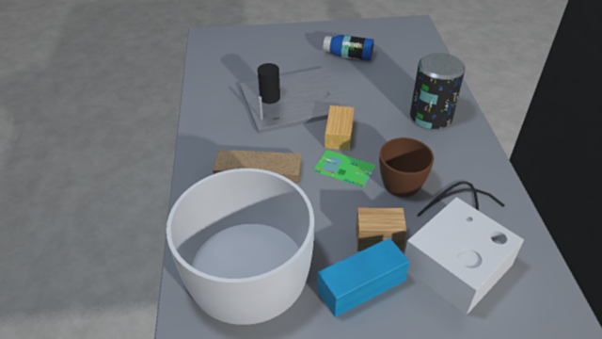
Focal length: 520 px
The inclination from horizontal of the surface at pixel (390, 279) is 90 deg.
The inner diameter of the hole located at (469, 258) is 3 centimetres.
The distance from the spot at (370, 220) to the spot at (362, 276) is 9 centimetres.
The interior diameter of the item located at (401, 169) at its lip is 7 centimetres.
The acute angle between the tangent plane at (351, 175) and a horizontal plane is 0 deg.
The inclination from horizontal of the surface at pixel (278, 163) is 0 deg.
